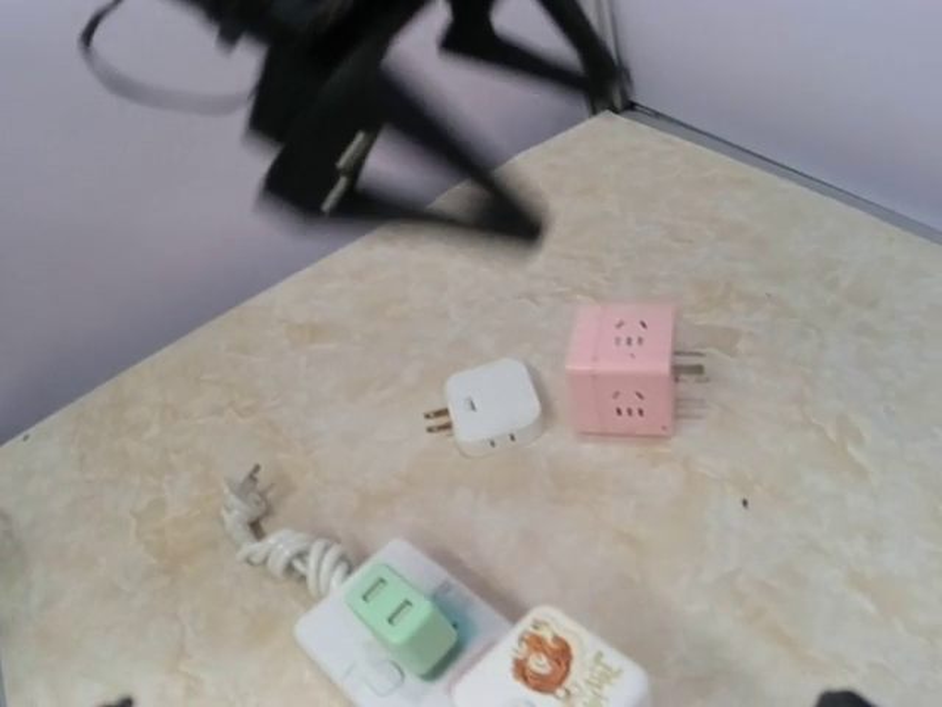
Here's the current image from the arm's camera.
> Moving your eyes downward from the top of the picture, which do you hit first: the green adapter or the white plug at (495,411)?
the white plug
> With equal real widths, which would appear wider in the image: the green adapter or the white plug?
the green adapter
> For a time-of-flight sensor at the lens, would the white plug or the green adapter return its echo earlier? Answer the white plug or the green adapter.
the green adapter
